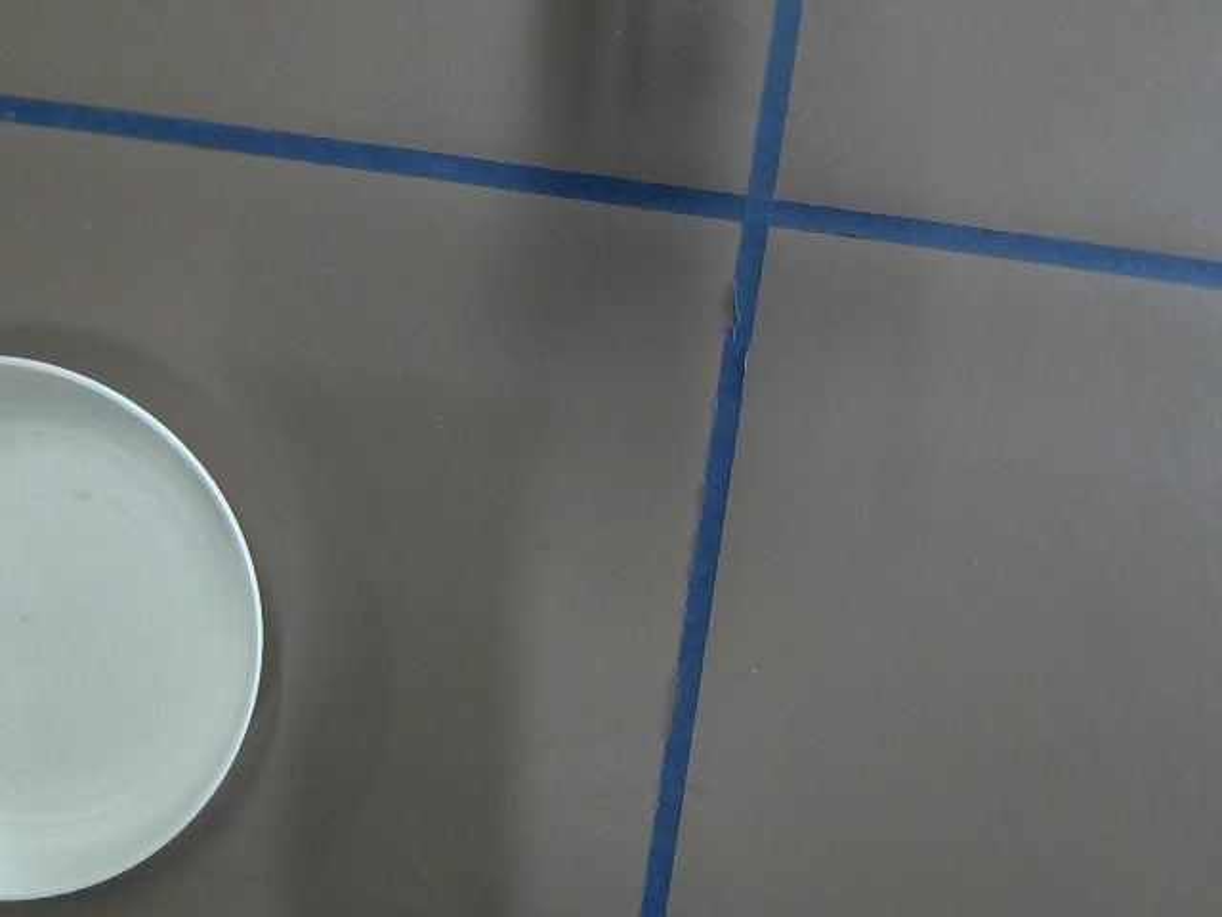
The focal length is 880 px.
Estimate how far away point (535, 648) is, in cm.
34.8
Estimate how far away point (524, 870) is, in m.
0.353
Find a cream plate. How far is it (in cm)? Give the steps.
Pixel: (96, 633)
Edge pixels: (131, 402), (131, 868)
Size in pixels = 868 - 402 = 466 px
Physical size: about 18.0 cm
Depth = focal length * physical size / size in pixels = 880 * 18.0 / 466 = 34.0 cm
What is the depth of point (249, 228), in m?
0.339
